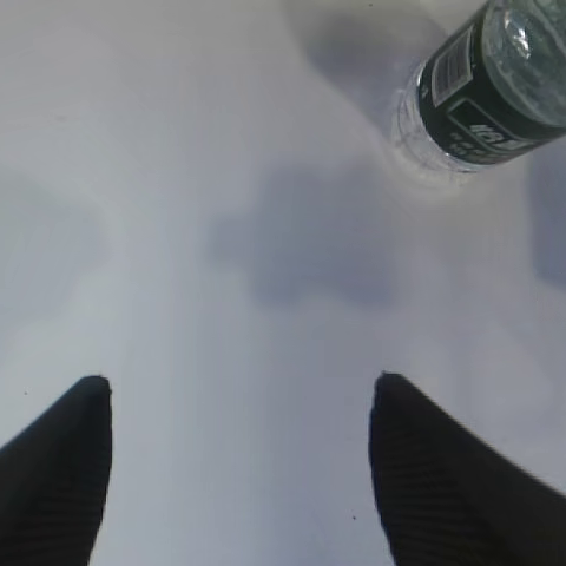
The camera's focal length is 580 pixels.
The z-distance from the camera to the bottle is 0.197 m.
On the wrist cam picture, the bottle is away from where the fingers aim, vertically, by 0.060 m up.
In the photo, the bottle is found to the right of the gripper.
